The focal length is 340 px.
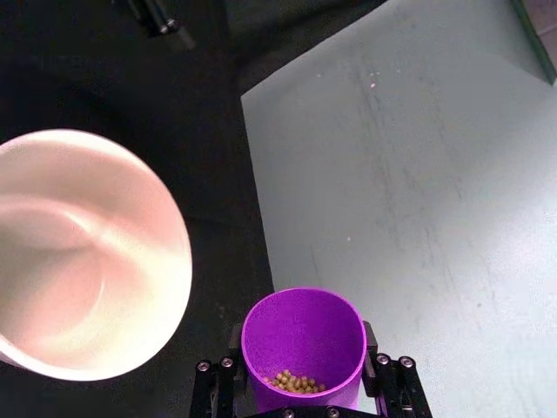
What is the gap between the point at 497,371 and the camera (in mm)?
586

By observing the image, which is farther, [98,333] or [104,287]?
[104,287]

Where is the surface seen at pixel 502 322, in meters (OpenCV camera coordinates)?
(0.392, 0.197, 0.592)

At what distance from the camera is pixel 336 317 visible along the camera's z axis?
160 mm

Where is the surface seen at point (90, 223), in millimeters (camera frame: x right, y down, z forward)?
(-134, 10, 243)

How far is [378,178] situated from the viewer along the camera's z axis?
2.391 feet

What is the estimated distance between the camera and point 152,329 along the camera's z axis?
21.0 cm

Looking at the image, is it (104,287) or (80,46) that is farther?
(80,46)

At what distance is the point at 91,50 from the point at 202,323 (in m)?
0.286

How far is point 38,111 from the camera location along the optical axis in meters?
0.262

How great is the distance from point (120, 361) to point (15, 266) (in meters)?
0.092

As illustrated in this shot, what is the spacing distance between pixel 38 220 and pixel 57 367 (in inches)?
4.02

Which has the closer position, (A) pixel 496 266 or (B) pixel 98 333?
(B) pixel 98 333

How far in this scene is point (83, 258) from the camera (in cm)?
23.9

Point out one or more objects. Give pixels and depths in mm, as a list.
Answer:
- cup (304, 334): 167 mm

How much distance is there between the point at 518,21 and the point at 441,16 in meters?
0.140

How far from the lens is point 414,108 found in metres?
0.714

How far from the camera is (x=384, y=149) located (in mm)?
732
